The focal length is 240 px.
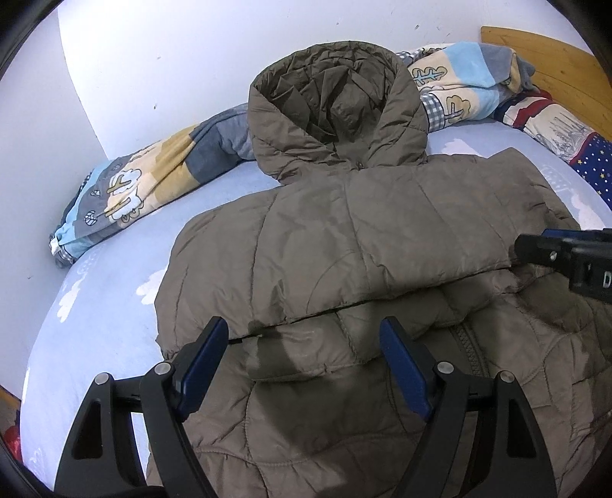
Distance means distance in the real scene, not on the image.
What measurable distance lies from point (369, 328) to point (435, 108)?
523 millimetres

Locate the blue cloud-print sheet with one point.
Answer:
(100, 318)

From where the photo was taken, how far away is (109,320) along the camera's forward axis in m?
0.269

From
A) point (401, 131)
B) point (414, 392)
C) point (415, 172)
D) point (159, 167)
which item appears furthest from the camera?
point (159, 167)

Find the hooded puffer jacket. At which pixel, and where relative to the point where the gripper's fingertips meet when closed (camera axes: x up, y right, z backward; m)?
(344,245), offset (0.042, 0.026, -0.018)

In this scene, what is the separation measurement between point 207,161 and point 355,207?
417 mm

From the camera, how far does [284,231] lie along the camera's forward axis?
17.5 cm

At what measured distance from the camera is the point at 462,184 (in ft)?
0.579

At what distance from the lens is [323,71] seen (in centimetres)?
29.6

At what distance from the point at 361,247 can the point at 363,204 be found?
4.9 centimetres

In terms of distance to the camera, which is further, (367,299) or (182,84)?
(182,84)

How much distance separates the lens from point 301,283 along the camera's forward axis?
0.138 metres

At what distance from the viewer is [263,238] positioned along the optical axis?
6.90 inches

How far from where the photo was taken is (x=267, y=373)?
13.4 cm

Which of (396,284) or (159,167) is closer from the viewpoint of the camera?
(396,284)

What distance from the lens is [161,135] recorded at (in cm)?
77.0

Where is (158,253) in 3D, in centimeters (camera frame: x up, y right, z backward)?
(0.5, -25.2, -35.3)

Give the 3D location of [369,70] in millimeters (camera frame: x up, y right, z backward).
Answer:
(316, 111, -297)

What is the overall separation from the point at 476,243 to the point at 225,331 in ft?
0.549
